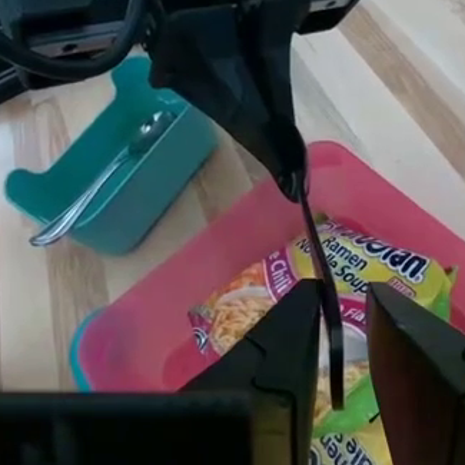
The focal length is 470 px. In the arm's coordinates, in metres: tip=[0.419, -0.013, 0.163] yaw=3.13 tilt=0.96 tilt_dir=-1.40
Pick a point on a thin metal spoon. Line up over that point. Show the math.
Thin metal spoon: pixel (73, 213)
Where the gripper would land: (404, 427)
Error right in the picture ≈ -0.198 m
Error up in the picture ≈ 0.130 m
Picture right, in the arm's axes = (cos(yaw), sin(yaw)) = (cos(3.13), sin(3.13)) = (-1.000, 0.012)
Picture up, in the arm's axes = (-sin(yaw), cos(yaw)) = (-0.012, -1.000)
Move = error right * picture right + error up * picture up = -0.198 * (-1.000, 0.012) + 0.130 * (-0.012, -1.000) = (0.196, -0.132) m
Goal = tip + move = (0.419, -0.013) + (0.196, -0.132) = (0.615, -0.145) m
Distance to move = sqrt(0.196^2 + (-0.132)^2) = 0.236 m
Lined up already (within 0.02 m)? 0.236 >= 0.02, so no
